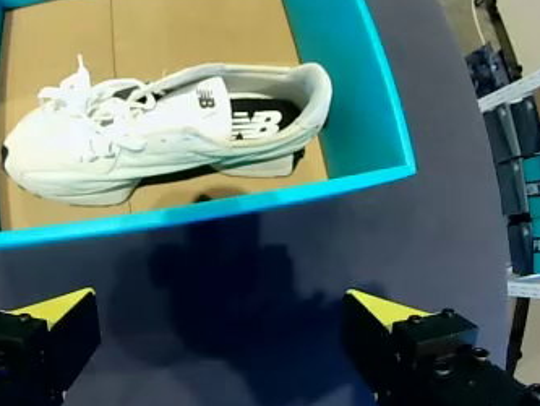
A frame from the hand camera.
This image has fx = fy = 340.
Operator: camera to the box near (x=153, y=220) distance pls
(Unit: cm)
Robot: The depth is 18.7 centimeters.
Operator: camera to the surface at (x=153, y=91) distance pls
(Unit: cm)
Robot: The depth is 23.7 centimeters.
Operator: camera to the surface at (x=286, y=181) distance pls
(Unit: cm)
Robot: The depth is 36.0 centimeters.
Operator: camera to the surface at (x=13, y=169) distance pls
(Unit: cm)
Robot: The depth is 22.9 centimeters.
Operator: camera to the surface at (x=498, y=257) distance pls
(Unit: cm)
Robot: The depth is 45.7 centimeters.
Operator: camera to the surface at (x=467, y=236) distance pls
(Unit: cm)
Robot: The depth is 43.6 centimeters.
